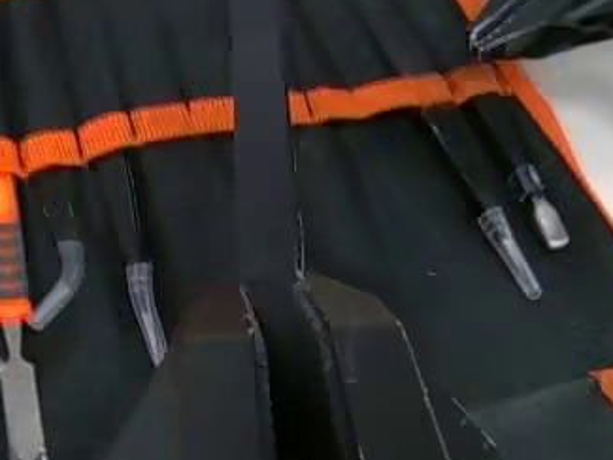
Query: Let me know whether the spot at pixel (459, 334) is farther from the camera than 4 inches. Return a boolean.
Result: True
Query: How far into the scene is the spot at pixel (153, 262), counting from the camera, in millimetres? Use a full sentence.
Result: From where the picture was taken, the spot at pixel (153, 262) is about 178 millimetres away.
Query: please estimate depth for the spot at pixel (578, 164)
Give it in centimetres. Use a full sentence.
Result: From the viewpoint of this photo, the spot at pixel (578, 164) is 22.2 centimetres away.
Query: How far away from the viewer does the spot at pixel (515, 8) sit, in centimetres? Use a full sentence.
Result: The spot at pixel (515, 8) lies at roughly 21.5 centimetres from the camera.
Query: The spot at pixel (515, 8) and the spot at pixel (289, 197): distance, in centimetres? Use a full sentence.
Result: The segment joining the spot at pixel (515, 8) and the spot at pixel (289, 197) has a length of 13.4 centimetres.
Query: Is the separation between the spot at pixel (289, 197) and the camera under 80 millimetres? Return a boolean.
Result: False
